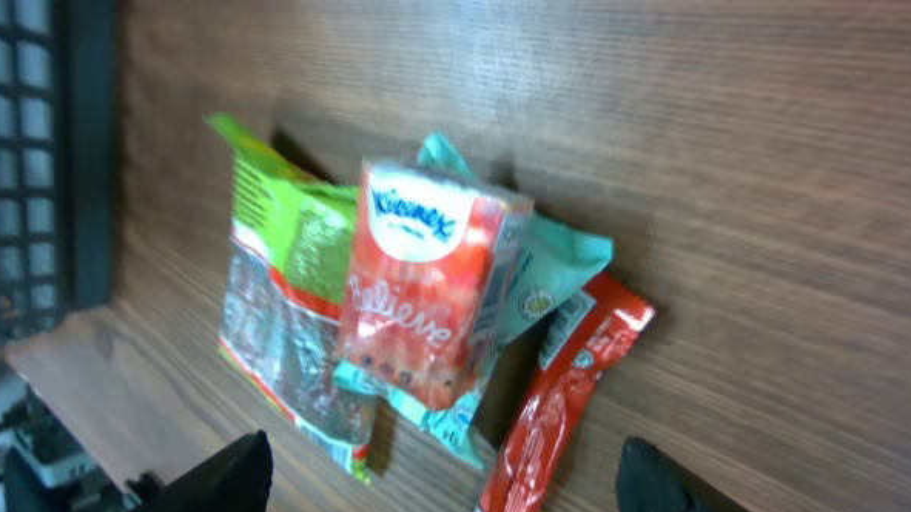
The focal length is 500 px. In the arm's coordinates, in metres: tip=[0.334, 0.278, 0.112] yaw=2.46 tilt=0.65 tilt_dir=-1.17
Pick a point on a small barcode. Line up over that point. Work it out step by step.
Small barcode: pixel (580, 303)
Where the gripper would land: (603, 340)
Offset right in the image ≈ -0.009 m
Offset up in the image ≈ 0.012 m
Image right, in the arm's axes = (cos(yaw), sin(yaw)) = (cos(2.46), sin(2.46)) = (-0.777, 0.630)
Image up, in the arm's axes = (-sin(yaw), cos(yaw)) = (-0.630, -0.777)
Move = offset right × image right + offset up × image up = -0.009 × (-0.777, 0.630) + 0.012 × (-0.630, -0.777) = (-0.001, -0.015) m
Goal = tip + move = (0.334, 0.278) + (-0.001, -0.015) = (0.333, 0.263) m
Distance to move = √((-0.001)² + (-0.015)²) = 0.015 m
Lined up already (within 0.02 m)? 0.015 < 0.02, so yes
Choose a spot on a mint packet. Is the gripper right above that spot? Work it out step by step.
Mint packet: pixel (566, 255)
Where the gripper would land: (603, 340)
Offset right in the image ≈ -0.012 m
Offset up in the image ≈ 0.030 m
Image right, in the arm's axes = (cos(yaw), sin(yaw)) = (cos(2.46), sin(2.46)) = (-0.777, 0.630)
Image up, in the arm's axes = (-sin(yaw), cos(yaw)) = (-0.630, -0.777)
Move = offset right × image right + offset up × image up = -0.012 × (-0.777, 0.630) + 0.030 × (-0.630, -0.777) = (-0.010, -0.031) m
Goal = tip + move = (0.334, 0.278) + (-0.010, -0.031) = (0.324, 0.247) m
Distance to move = √((-0.010)² + (-0.031)²) = 0.033 m
Lined up (within 0.02 m)? 0.033 ≥ 0.02, so no
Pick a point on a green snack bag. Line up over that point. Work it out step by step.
Green snack bag: pixel (292, 210)
Where the gripper would land: (603, 340)
Offset right in the image ≈ -0.147 m
Offset up in the image ≈ 0.044 m
Image right, in the arm's axes = (cos(yaw), sin(yaw)) = (cos(2.46), sin(2.46)) = (-0.777, 0.630)
Image up, in the arm's axes = (-sin(yaw), cos(yaw)) = (-0.630, -0.777)
Move = offset right × image right + offset up × image up = -0.147 × (-0.777, 0.630) + 0.044 × (-0.630, -0.777) = (0.086, -0.127) m
Goal = tip + move = (0.334, 0.278) + (0.086, -0.127) = (0.420, 0.151) m
Distance to move = √(0.086² + (-0.127)²) = 0.153 m
Lined up already (within 0.02 m)? 0.153 ≥ 0.02, so no
